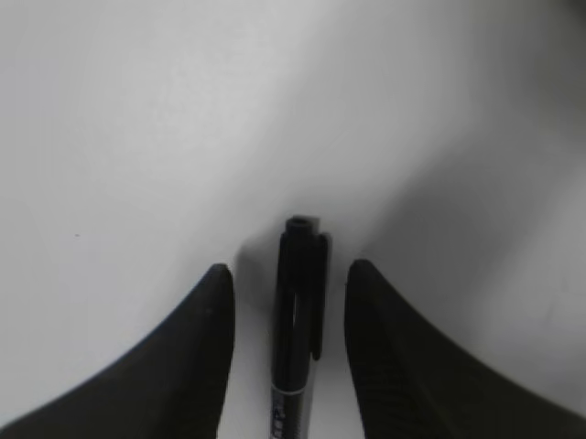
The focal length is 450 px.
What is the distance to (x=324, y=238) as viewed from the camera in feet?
0.393

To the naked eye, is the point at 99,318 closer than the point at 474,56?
No

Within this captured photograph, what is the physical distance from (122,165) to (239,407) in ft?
0.266

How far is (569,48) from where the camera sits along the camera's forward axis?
4.19 inches

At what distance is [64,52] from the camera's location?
11.4cm

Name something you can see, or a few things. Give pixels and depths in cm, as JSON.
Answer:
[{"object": "black pen", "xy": [298, 320], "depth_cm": 12.0}]

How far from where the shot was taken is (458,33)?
107mm

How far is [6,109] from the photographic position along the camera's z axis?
0.119 metres

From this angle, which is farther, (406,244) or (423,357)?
(406,244)

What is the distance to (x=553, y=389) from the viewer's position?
13.1cm

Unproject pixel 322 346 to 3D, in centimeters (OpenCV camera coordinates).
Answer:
(0.8, 4.2, 13.2)

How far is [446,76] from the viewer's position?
0.360 ft

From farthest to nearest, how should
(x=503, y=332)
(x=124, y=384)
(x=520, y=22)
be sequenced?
(x=503, y=332) → (x=520, y=22) → (x=124, y=384)

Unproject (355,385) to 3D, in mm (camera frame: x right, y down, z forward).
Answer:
(15, 44, 108)

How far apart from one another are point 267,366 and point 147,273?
0.147ft

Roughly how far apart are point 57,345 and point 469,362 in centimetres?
12.1

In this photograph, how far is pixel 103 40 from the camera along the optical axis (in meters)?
0.113

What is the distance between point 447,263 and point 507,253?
1.6 centimetres
